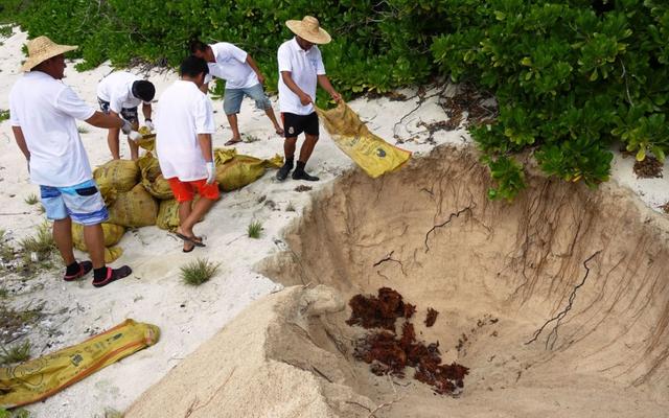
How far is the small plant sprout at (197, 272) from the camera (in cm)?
441.4
